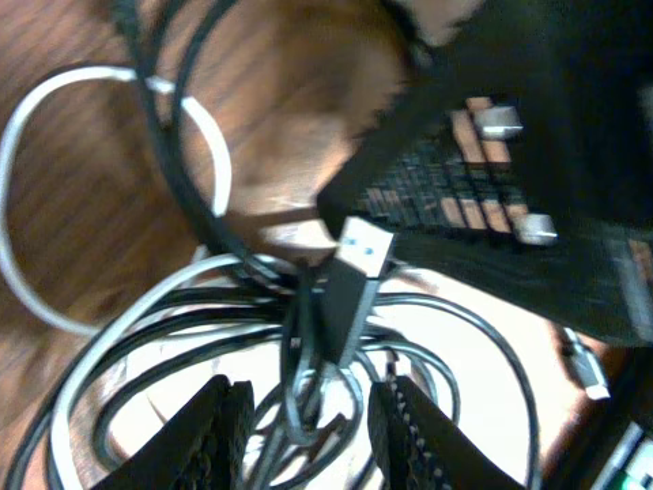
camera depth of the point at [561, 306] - 0.083 m
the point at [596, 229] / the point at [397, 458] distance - 0.054 m
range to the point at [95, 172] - 0.138 m
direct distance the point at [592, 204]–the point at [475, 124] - 0.024 m
